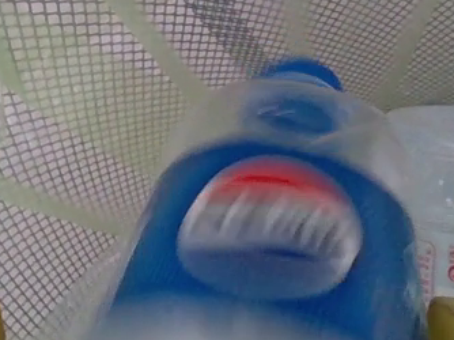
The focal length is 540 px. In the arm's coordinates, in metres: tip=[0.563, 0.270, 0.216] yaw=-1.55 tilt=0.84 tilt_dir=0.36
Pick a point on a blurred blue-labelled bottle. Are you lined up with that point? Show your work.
Blurred blue-labelled bottle: pixel (269, 253)
Where the gripper would land, going straight down: (213, 321)
Offset right in the picture ≈ 0.014 m
Offset up in the picture ≈ 0.011 m
Picture right, in the arm's axes = (cos(yaw), sin(yaw)) = (cos(-1.55), sin(-1.55)) = (0.021, -1.000)
Picture up, in the arm's axes = (-sin(yaw), cos(yaw)) = (1.000, 0.021)
Move = offset right · picture right + offset up · picture up = 0.014 · (0.021, -1.000) + 0.011 · (1.000, 0.021) = (0.011, -0.014) m
Target = tip + move = (0.563, 0.270) + (0.011, -0.014) = (0.574, 0.256) m
Length of the move = √(0.011² + (-0.014)²) = 0.018 m
Lined up (within 0.02 m)? 0.018 < 0.02, so yes
